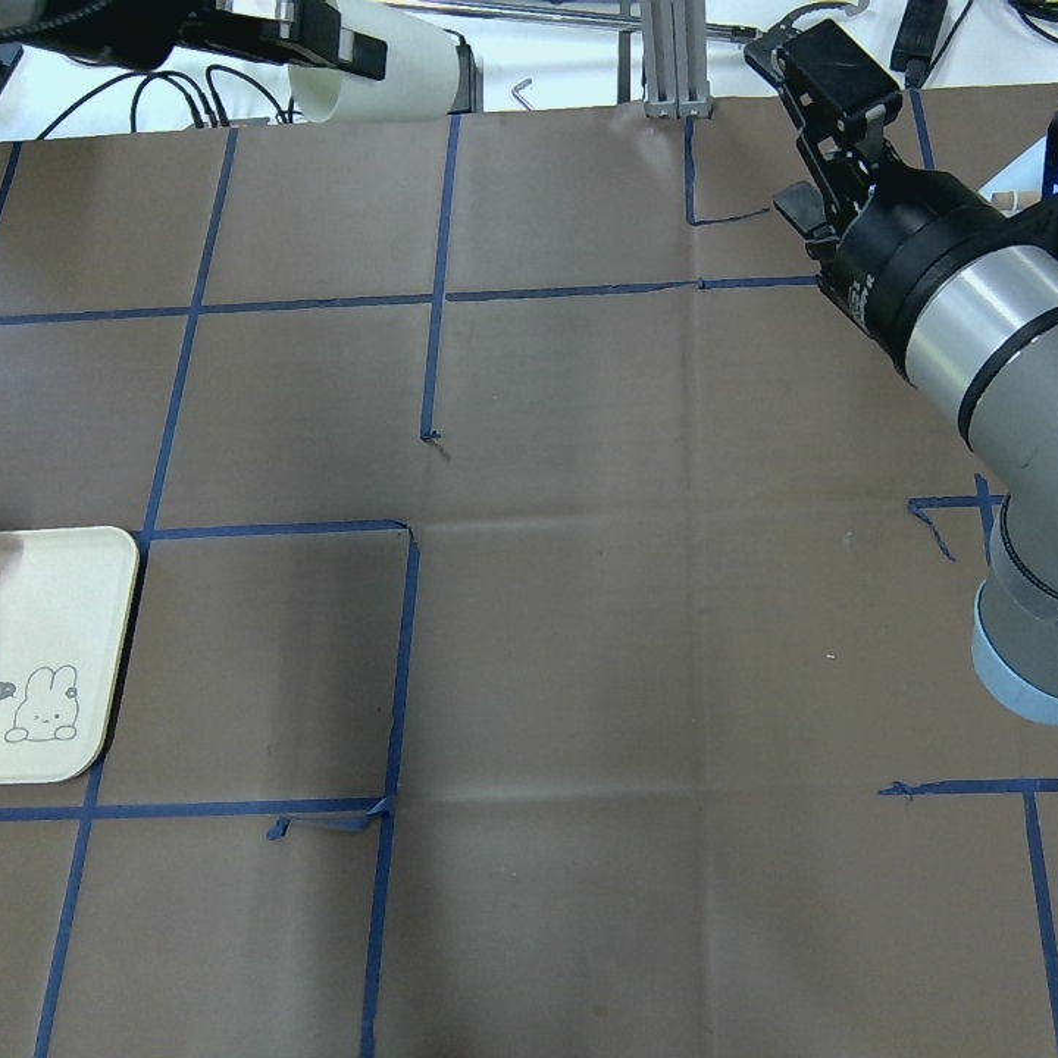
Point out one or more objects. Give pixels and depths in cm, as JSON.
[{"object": "aluminium frame post", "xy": [675, 33], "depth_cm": 97.4}]
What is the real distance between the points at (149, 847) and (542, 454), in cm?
44.5
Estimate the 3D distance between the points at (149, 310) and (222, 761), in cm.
47.0
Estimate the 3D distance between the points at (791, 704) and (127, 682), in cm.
54.6
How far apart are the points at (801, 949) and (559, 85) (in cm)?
97.4
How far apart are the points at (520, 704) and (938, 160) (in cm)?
67.4
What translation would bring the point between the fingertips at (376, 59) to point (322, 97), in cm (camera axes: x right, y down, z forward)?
-4.5, 0.6, 3.9
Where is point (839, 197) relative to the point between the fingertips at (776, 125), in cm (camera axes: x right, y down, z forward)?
2.2, 5.9, -6.7
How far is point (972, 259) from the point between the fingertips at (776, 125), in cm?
17.3
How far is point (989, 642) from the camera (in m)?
0.467
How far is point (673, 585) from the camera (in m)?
0.858
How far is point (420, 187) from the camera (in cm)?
105.2
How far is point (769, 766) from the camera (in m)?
0.794
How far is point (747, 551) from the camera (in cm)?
86.8
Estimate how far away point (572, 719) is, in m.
0.815
